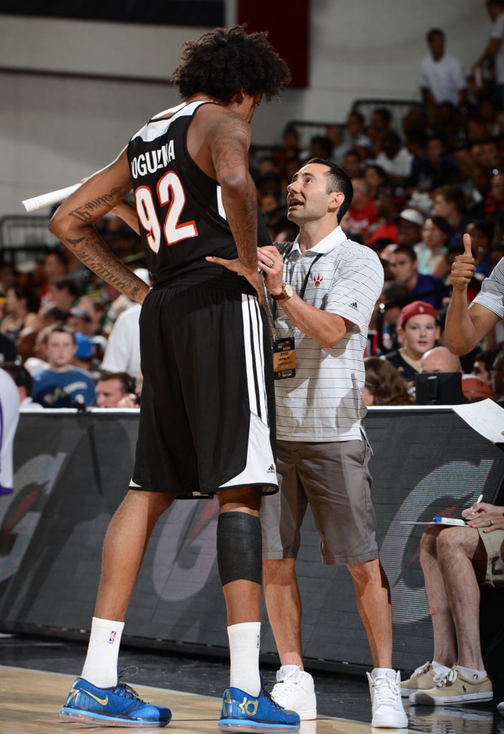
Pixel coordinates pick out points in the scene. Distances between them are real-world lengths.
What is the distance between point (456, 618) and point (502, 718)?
28.9 inches

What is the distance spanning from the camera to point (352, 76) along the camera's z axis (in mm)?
34500

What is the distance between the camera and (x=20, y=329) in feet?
82.9

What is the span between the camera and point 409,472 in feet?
32.4

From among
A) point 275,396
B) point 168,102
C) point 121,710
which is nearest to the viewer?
point 121,710

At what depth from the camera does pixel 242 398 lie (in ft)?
22.5

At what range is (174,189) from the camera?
697 cm

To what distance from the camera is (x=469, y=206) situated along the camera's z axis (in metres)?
23.2

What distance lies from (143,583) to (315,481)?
377cm

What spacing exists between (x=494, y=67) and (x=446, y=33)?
12.1 feet

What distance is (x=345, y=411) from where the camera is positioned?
26.4ft

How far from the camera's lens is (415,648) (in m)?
9.24

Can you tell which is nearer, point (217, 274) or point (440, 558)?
point (217, 274)

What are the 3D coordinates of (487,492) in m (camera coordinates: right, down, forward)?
(1.02, 0.54, 9.26)

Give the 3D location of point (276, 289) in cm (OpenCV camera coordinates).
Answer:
(8, -27, 730)

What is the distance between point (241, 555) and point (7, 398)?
4494 millimetres

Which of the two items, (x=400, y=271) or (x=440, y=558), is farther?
(x=400, y=271)

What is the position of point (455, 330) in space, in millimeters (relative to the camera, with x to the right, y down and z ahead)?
(792, -144, 8328)

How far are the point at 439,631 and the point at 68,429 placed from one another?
4446 mm

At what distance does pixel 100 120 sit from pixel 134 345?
17.7 m

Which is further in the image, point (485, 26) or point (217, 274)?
point (485, 26)

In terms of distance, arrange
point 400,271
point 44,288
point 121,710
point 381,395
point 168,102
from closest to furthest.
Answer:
point 121,710 → point 381,395 → point 400,271 → point 44,288 → point 168,102

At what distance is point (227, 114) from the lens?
6.82 meters
